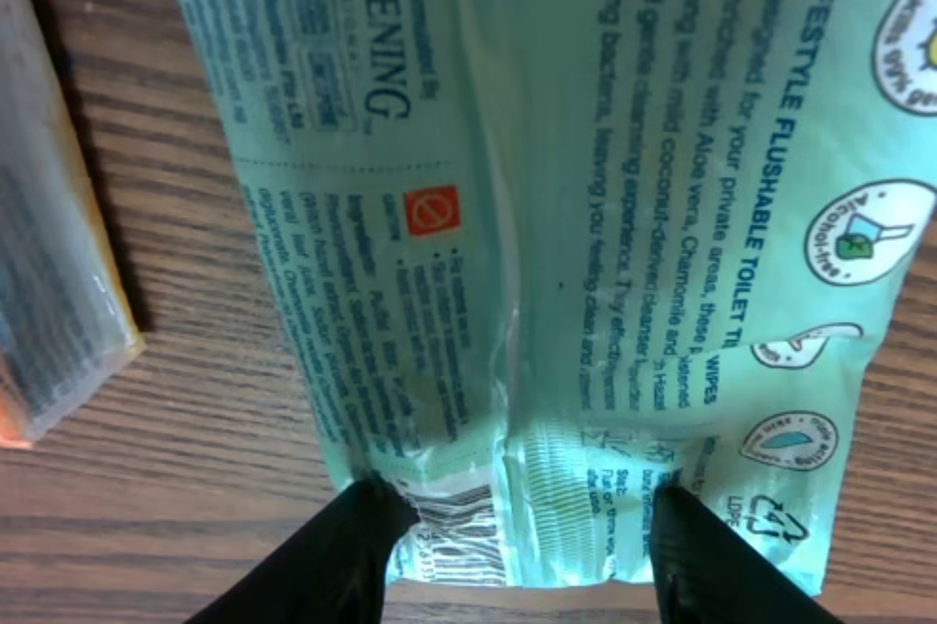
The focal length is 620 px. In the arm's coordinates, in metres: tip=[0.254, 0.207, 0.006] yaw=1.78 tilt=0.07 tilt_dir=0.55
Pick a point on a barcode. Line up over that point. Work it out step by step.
Barcode: at (458, 531)
Going straight down, the gripper lands at: (521, 504)
Gap right in the image ≈ -0.010 m
Gap up in the image ≈ -0.007 m
Image right, in the arm's axes = (cos(yaw), sin(yaw)) = (cos(1.78), sin(1.78)) = (-0.208, 0.978)
Image up, in the arm's axes = (-sin(yaw), cos(yaw)) = (-0.978, -0.208)
Move = gap right × image right + gap up × image up = -0.010 × (-0.208, 0.978) + (-0.007) × (-0.978, -0.208) = (0.009, -0.008) m
Target = tip + move = (0.254, 0.207) + (0.009, -0.008) = (0.263, 0.199) m
Distance to move = √(0.009² + (-0.008)²) = 0.012 m
Lined up already (within 0.02 m)? 0.012 < 0.02, so yes
